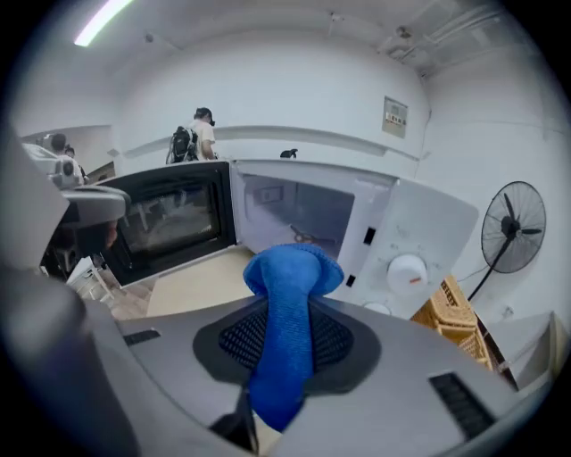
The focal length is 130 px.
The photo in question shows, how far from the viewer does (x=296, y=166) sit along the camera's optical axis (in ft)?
0.618

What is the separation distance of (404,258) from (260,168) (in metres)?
0.261

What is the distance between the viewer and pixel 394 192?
0.377 ft

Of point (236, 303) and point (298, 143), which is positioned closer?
point (236, 303)

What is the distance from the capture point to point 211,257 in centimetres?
35.6

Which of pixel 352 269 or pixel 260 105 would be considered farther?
pixel 260 105

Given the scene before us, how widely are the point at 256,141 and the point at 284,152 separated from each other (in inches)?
17.21

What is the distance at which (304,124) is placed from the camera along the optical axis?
146.6 centimetres

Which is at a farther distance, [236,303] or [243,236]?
[243,236]

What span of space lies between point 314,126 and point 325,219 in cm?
165.9

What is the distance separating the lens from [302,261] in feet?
0.357

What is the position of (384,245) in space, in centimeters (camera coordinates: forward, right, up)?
(12.3, 10.1, -1.8)

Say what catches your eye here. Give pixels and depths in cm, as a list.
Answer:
- cloth [290,303]: 9.5 cm

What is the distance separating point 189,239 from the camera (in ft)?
1.004

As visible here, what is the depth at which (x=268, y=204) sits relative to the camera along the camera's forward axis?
0.463m

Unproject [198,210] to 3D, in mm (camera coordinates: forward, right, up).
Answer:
(300, -225, 48)

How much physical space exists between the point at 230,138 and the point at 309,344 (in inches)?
86.82

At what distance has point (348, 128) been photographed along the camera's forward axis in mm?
1451
